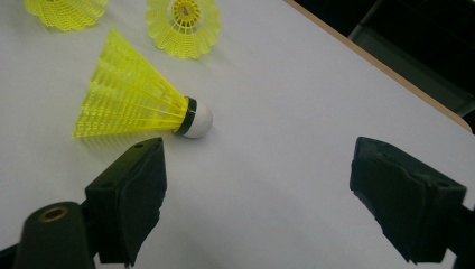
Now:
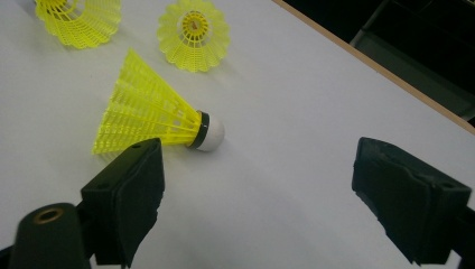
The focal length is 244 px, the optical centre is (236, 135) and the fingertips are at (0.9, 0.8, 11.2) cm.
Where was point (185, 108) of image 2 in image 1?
[171, 92]
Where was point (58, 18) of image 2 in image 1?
out of view
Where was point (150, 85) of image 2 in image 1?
[133, 67]
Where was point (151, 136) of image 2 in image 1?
[135, 121]
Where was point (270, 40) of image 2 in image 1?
[264, 29]
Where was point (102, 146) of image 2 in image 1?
[82, 129]
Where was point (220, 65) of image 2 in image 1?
[211, 52]
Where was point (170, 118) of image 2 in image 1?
[155, 102]
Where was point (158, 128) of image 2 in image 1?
[142, 112]
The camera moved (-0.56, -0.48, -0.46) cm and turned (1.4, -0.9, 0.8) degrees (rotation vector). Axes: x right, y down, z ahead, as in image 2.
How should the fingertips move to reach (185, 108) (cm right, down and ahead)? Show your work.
In image 1: (171, 92)
Lens distortion: small
Without the rotation = (171, 92) rotated by (-1.4, 0.9, -0.8) degrees = (175, 99)
Shift in x = 175 - 185 = -10 px
Pixels from centre = 175 - 236 = -61 px
Depth = (focal length × move right - pixels from centre × move ahead) / shift = (244 × (-0.56) - (-61) × (-0.46)) / (-10) = (-136.64 - 28.06) / (-10) = -164.7 / (-10) = 16.5 cm
Right of the camera = (x - centre x) × depth / focal length = (185 - 236) × 16.5 / 244 = -3.4 cm
Down from the camera = (y - centre y) × depth / focal length = (108 - 135) × 16.5 / 244 = -1.8 cm
From the fingertips = (right, down, depth) - fingertips = (-3.4, -1.8, 16.5) - (0.9, 0.8, 11.2) = (-4.3, -2.6, 5.3) cm
Between the fingers? no
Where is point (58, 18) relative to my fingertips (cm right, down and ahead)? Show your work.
In image 1: out of view, so can't triangulate
Estimated depth ≈ 20.8 cm
Right of the camera ≈ -15.3 cm
Down from the camera ≈ -10.1 cm
From the fingertips = (right, down, depth) - fingertips = (-15.3, -10.1, 20.8) - (0.9, 0.8, 11.2) = (-16.2, -10.9, 9.6) cm
Between the fingers? no
